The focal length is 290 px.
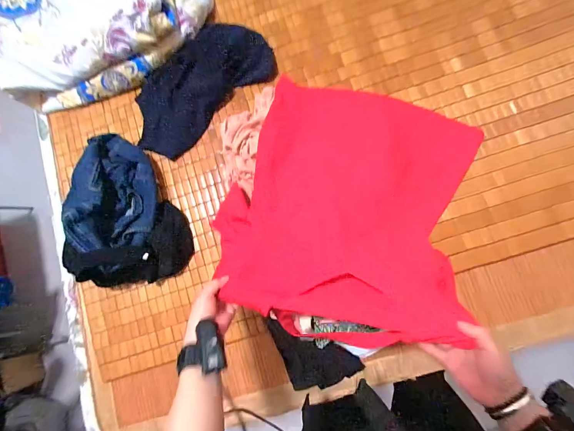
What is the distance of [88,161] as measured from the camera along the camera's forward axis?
2.090ft

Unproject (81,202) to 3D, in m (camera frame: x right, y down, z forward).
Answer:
(-0.422, -0.026, 0.591)

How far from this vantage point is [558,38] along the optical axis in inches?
24.72

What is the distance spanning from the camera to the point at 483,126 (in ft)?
2.067

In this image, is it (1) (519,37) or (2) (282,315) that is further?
(1) (519,37)

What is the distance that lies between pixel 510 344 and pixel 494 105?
49.9 centimetres

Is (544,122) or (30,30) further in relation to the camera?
(30,30)

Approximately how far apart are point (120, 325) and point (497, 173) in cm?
89.2

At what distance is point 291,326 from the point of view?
0.520 meters

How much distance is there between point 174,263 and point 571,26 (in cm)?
102.2

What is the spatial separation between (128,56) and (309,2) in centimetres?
45.4

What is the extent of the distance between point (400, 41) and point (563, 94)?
1.186ft

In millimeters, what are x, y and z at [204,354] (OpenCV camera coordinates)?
(-108, 182, 378)

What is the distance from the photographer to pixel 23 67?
706 mm

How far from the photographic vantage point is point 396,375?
591 mm

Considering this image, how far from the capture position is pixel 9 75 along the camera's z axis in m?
0.693

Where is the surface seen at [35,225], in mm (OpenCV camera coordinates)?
(-1293, 50, 1482)

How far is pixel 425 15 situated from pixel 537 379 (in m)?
1.408

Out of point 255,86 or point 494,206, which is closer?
point 494,206

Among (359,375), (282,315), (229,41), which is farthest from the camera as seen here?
(229,41)

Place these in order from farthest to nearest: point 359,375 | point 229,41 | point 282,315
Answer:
1. point 229,41
2. point 359,375
3. point 282,315

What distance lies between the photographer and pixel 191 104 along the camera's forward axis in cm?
69.6

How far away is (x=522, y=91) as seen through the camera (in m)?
0.629
